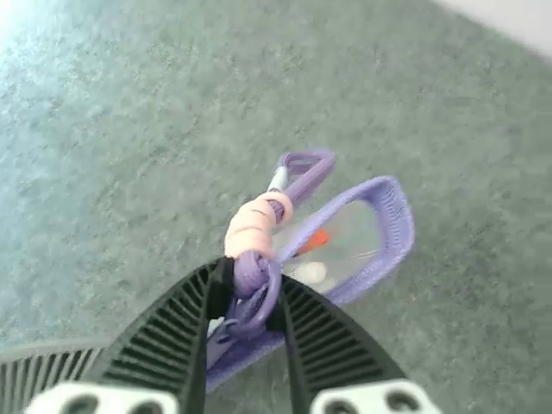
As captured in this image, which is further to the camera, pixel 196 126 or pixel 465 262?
pixel 196 126

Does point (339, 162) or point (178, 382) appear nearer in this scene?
point (178, 382)

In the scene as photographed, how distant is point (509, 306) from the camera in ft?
1.069

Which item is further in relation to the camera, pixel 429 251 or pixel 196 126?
pixel 196 126

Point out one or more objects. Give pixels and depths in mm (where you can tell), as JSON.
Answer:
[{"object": "pink beaded charm", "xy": [254, 222], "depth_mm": 143}, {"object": "purple pouch", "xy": [392, 226]}]

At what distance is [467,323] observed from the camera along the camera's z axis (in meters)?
0.322

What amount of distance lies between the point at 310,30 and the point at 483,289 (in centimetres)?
30.4

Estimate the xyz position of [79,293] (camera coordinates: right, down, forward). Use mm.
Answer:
(-175, 74, 334)

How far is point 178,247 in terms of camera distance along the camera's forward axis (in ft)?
1.134

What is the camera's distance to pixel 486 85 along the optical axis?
0.389 meters

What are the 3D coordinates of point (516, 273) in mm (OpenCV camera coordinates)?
(198, 57, 334)

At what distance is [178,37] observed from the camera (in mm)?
414

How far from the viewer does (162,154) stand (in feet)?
1.225

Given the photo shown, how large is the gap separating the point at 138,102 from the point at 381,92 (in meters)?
0.244

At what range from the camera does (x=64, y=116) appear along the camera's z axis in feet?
1.272

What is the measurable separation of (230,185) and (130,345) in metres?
0.282

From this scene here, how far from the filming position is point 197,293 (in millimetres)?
107

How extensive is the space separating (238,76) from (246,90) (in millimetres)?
18
